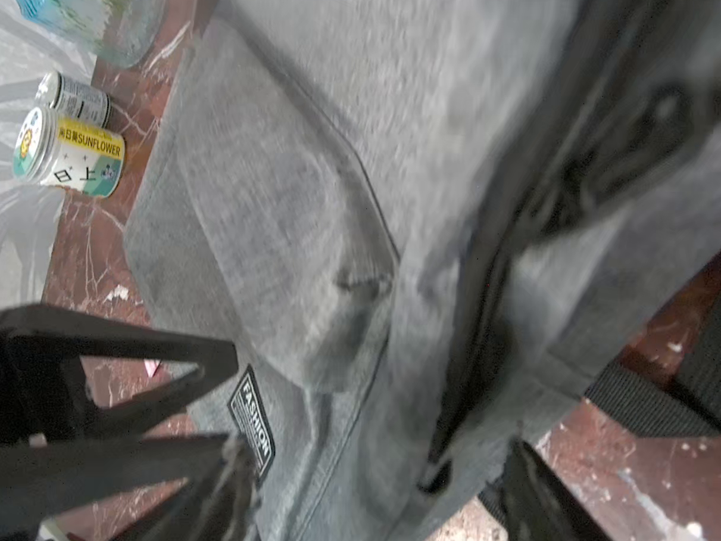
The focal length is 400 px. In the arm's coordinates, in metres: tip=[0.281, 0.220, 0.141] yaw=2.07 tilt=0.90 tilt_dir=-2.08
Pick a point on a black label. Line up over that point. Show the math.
Black label: at (255, 425)
Spot straight below the gripper: (526, 396)
Offset right in the image ≈ -0.115 m
Offset up in the image ≈ -0.014 m
Image right, in the arm's axes = (cos(yaw), sin(yaw)) = (cos(2.07), sin(2.07)) = (-0.479, 0.878)
Image up, in the arm's axes = (-sin(yaw), cos(yaw)) = (-0.878, -0.479)
Move = offset right * image right + offset up * image up = -0.115 * (-0.479, 0.878) + (-0.014) * (-0.878, -0.479) = (0.067, -0.094) m
New position = tip + move = (0.281, 0.220) + (0.067, -0.094) = (0.348, 0.126) m
Length of the move = sqrt(0.067^2 + (-0.094)^2) = 0.115 m
Lined up already (within 0.02 m)? 0.115 >= 0.02, so no
